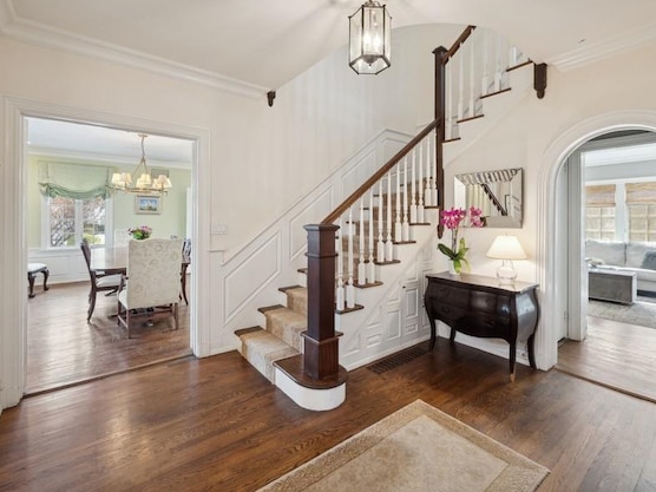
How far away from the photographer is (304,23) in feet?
7.67

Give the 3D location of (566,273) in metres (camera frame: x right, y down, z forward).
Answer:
(2.68, 0.30, 3.82)

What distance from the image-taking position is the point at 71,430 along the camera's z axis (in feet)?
6.91

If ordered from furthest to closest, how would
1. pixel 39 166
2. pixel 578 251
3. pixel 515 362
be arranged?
pixel 39 166, pixel 578 251, pixel 515 362

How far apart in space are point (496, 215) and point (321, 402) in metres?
2.41

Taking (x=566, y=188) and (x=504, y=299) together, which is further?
(x=566, y=188)

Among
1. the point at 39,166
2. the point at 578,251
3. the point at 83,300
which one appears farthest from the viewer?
the point at 39,166

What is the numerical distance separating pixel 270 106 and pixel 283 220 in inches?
48.0

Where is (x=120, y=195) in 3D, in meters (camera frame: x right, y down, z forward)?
(-4.56, -1.12, 7.29)

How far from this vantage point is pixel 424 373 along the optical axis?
9.73 ft

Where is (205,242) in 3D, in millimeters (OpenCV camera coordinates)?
(-1167, -35, 3170)

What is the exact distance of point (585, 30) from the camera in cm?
235

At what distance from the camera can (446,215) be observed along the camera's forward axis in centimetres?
330

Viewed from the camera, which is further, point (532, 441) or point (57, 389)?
point (57, 389)

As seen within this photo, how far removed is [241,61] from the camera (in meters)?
2.88

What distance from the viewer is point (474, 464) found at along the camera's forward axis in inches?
73.0

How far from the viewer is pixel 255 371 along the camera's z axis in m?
2.95

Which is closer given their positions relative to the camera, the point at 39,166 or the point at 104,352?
the point at 104,352

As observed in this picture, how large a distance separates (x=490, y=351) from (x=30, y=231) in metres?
8.08

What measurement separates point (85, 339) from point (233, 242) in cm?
204

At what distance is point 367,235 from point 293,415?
211 cm

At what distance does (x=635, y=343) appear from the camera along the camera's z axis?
12.0ft

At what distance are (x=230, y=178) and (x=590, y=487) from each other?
11.1ft
